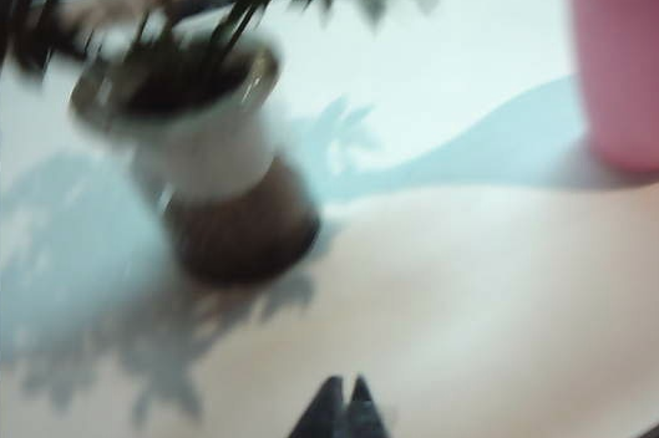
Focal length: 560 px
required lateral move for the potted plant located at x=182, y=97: Left
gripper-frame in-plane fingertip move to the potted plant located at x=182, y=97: Left: 11.0 cm / down: 3.2 cm
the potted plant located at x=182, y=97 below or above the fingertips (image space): Above
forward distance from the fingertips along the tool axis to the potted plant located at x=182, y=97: 21.8 cm
